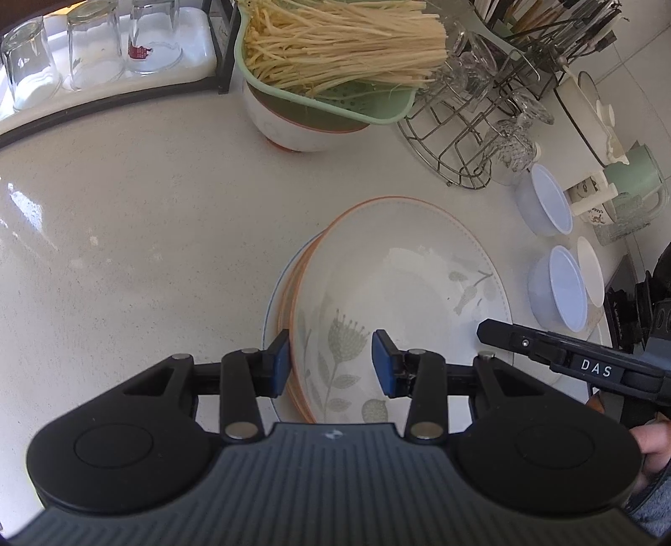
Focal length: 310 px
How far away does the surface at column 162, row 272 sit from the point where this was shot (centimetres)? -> The surface at column 162, row 272 lies at roughly 19.3 cm from the camera.
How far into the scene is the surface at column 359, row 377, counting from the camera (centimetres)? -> The z-distance from the camera to the surface at column 359, row 377 is 19.1 cm.
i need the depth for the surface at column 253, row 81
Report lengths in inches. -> The surface at column 253, row 81 has a depth from the camera of 6.5 in.
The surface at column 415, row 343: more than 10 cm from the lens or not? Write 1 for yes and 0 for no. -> 1
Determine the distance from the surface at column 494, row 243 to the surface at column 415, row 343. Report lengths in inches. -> Measured in 3D, the distance from the surface at column 494, row 243 to the surface at column 415, row 343 is 8.1 in.
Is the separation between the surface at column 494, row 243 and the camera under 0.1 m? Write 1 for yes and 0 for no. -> 0
